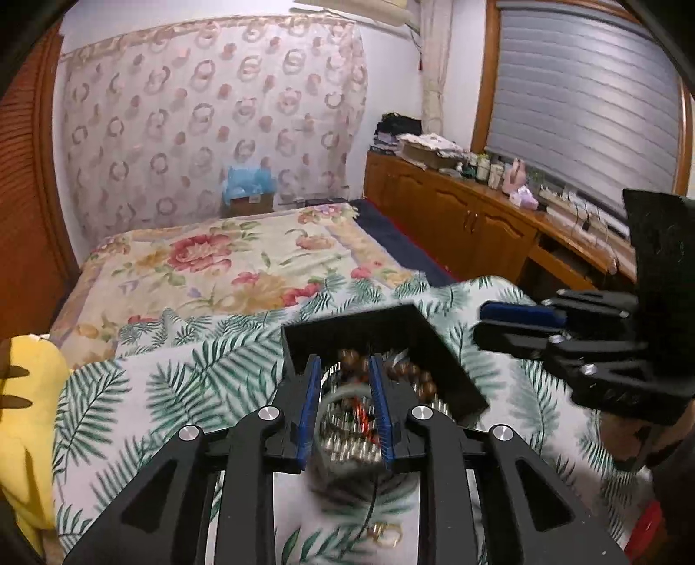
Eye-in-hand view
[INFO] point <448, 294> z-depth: 365 millimeters
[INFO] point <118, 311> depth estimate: 599 millimeters
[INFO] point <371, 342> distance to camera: 258 millimeters
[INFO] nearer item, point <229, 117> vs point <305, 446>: Point <305, 446>
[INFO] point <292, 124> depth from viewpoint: 1626 millimeters
